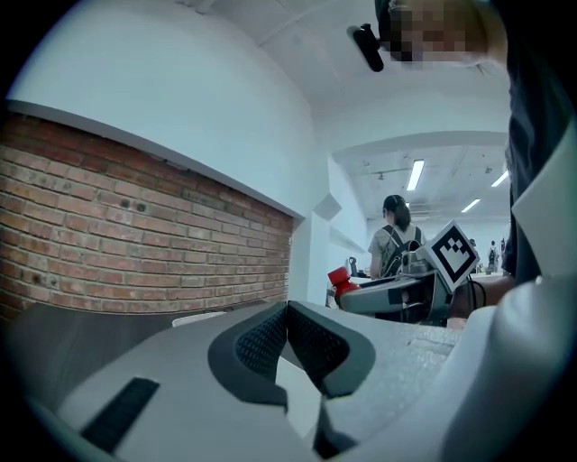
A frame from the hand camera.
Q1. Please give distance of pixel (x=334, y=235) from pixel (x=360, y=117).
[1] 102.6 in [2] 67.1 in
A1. [2]

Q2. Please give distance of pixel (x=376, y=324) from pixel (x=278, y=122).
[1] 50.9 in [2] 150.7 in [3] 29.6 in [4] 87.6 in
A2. [1]

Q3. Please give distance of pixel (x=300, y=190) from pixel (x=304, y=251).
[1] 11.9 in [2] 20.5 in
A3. [2]

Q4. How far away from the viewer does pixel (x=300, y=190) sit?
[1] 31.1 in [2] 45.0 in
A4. [2]

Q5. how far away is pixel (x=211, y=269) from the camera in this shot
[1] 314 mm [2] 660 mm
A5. [2]

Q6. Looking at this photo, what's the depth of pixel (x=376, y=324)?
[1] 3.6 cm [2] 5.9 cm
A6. [2]

